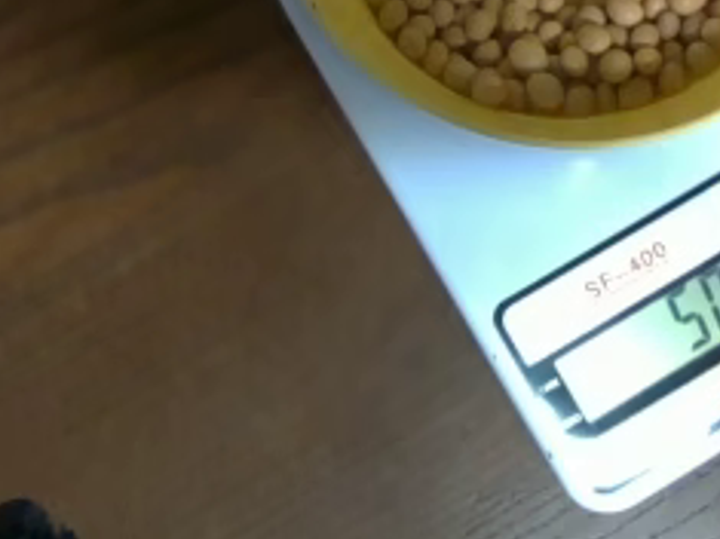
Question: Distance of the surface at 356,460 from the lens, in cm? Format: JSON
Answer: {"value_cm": 26.5}

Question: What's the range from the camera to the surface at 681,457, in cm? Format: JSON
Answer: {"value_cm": 24.0}

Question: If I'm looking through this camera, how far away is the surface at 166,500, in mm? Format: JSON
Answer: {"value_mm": 270}

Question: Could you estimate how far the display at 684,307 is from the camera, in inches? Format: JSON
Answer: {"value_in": 9.3}

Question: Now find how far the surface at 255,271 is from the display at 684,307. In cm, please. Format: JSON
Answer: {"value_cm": 11.0}

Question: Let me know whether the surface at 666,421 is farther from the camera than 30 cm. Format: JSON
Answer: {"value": false}

